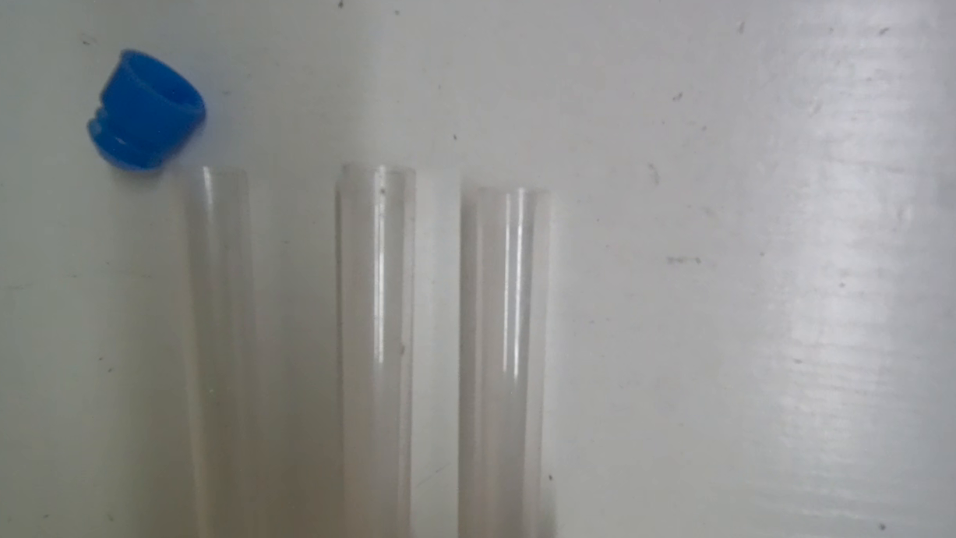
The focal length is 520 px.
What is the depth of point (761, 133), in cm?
10.7
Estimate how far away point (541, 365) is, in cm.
11.7
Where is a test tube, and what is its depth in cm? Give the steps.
Pixel: (377, 189)
Opposite edges: (342, 431), (410, 431)
Apparent size = 410 - 342 = 68 px
Actual size ≈ 1.6 cm
Depth = focal length · actual size / apparent size = 520 · 1.6 / 68 = 12.2 cm
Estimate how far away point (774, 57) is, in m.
0.105
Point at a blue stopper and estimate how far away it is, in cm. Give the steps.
Pixel: (149, 115)
Opposite edges: (119, 167), (172, 69)
Apparent size = √((172 - 119)² + (167 - 69)²) = 111 px
Actual size ≈ 2.3 cm
Depth = focal length · actual size / apparent size = 520 · 2.3 / 111 = 10.8 cm
